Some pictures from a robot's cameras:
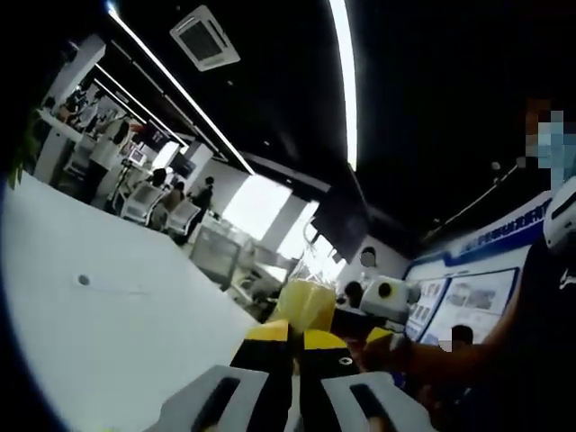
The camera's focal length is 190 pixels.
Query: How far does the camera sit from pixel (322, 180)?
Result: 4.00 m.
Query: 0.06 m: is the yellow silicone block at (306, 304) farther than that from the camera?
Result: Yes.
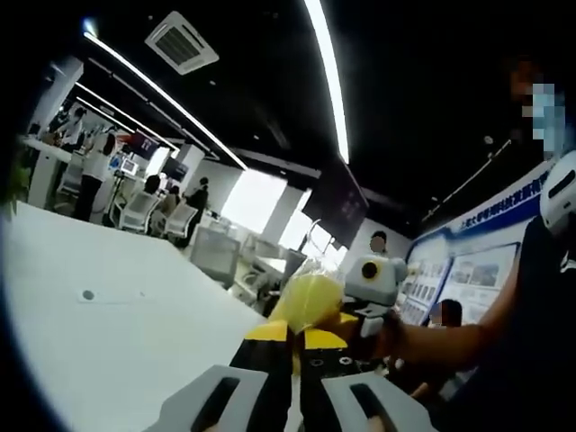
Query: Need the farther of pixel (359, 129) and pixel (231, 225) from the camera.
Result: Pixel (231, 225).
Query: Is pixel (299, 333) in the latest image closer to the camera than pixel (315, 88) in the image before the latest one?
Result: Yes.
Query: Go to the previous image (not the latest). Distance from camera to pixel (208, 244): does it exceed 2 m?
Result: No.
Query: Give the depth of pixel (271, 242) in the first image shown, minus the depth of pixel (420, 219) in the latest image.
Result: 1.44 m.
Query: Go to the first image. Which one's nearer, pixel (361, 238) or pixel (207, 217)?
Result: Pixel (361, 238).
